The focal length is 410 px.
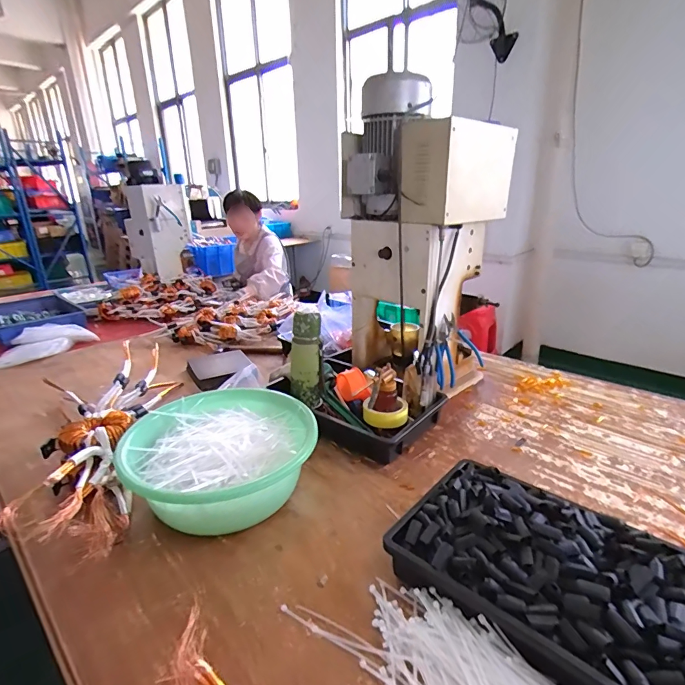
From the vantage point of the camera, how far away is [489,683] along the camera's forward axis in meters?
0.420

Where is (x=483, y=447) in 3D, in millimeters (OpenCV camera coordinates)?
(287, 215, 841)

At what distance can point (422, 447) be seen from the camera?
2.785 feet

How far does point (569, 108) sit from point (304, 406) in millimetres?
2432

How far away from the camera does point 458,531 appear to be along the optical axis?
554 millimetres

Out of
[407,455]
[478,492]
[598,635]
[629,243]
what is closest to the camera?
[598,635]

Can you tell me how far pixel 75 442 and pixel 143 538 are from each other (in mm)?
226

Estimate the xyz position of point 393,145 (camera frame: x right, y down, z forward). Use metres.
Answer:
(0.111, -0.432, 0.904)

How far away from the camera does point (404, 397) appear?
2.980 feet

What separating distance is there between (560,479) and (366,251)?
0.635 m

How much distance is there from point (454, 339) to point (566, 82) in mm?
2037

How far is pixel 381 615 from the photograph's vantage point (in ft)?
1.649

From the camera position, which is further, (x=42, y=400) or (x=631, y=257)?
(x=631, y=257)

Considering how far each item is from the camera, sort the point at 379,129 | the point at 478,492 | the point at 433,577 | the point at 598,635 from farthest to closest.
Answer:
the point at 379,129 → the point at 478,492 → the point at 433,577 → the point at 598,635

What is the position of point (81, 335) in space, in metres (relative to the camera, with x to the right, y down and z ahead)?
(-0.876, -0.023, 1.386)

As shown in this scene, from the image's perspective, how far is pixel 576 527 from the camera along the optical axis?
53.6cm

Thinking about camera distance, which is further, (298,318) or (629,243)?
(629,243)

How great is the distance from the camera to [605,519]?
1.847ft

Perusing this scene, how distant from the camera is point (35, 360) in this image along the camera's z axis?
120.5 cm

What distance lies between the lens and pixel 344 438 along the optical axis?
839 millimetres

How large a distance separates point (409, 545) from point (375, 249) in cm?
66.2

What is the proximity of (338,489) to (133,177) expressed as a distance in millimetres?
1531

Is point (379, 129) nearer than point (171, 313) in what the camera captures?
Yes
